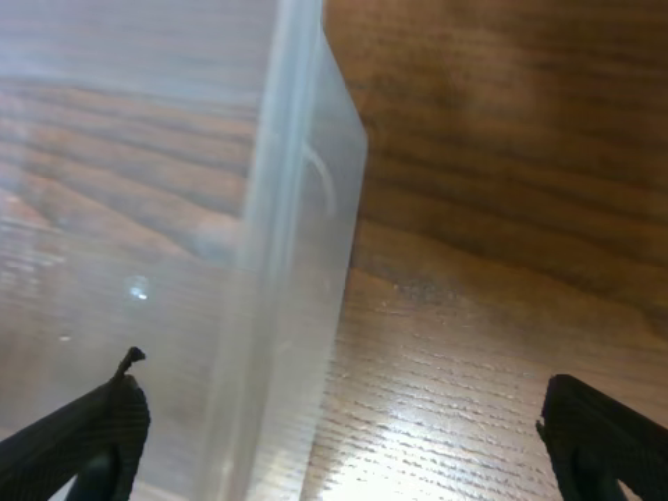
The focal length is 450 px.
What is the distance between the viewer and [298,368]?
170mm

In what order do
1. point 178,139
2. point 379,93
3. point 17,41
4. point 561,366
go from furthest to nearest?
point 17,41 → point 178,139 → point 379,93 → point 561,366

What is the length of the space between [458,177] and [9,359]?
21.3 centimetres

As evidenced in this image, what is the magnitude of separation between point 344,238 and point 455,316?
4.8 centimetres

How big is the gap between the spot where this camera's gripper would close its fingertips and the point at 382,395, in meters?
0.070

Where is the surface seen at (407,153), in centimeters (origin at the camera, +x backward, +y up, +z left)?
(-16.3, 3.5, -2.6)

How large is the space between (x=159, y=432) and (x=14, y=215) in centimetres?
12.2

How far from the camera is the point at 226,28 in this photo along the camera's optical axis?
18.5 cm

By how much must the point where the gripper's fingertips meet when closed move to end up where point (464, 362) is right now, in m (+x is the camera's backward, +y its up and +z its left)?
(-0.059, -0.004, -0.043)

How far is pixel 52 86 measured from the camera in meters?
0.209

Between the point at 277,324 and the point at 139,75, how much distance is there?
124 millimetres

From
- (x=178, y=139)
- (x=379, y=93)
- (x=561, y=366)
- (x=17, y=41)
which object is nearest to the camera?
(x=561, y=366)

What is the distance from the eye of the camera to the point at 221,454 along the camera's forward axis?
0.577 ft

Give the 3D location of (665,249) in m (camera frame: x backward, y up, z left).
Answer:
(-0.139, 0.000, -0.104)

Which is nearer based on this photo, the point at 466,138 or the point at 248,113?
the point at 466,138

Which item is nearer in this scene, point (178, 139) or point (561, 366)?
point (561, 366)

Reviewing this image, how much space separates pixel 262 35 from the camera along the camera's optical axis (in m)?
0.181

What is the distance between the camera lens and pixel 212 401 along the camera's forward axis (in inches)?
7.02

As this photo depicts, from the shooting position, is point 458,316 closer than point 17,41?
Yes

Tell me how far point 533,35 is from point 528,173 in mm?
48

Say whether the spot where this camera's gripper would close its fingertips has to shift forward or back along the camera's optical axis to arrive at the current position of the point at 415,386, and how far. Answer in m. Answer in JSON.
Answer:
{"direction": "forward", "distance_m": 0.063}

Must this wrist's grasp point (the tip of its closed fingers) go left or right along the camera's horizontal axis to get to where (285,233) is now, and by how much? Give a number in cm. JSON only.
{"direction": "left", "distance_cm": 2.0}

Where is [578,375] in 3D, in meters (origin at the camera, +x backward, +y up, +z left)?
(-0.144, -0.040, -0.079)

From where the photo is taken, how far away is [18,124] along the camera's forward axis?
0.700 ft

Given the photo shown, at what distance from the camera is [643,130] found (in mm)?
142

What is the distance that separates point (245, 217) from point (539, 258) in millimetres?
108

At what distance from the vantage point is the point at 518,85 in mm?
153
